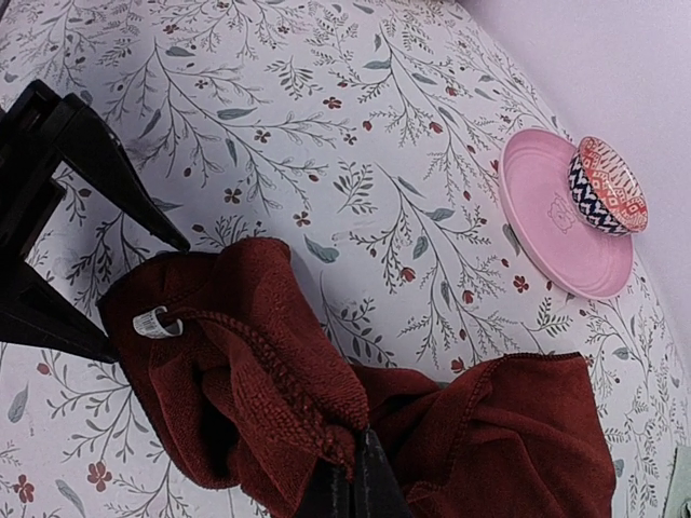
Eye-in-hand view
Input: Which is closer to where the photo was taken from, the towel near column 248, row 366 or the spot at column 486, row 290? Reply in plain English.
Output: The towel near column 248, row 366 is closer to the camera.
Input: The spot at column 369, row 144 is how far from the towel near column 248, row 366 (centimetres)? Reply in plain English.
Output: Around 24.5 cm.
Input: What depth would a depth sensor at the camera report for the spot at column 632, row 290 (centimetres)? Reply in plain English.
Output: About 34.1 cm from the camera.
Input: is the camera less than 9 cm away from the spot at column 121, row 163
Yes or no?
Output: no
Input: How much distance separates the camera from the spot at column 369, row 144 (centimetres)? Reply in plain English.
Output: I'd say 31.2 cm.
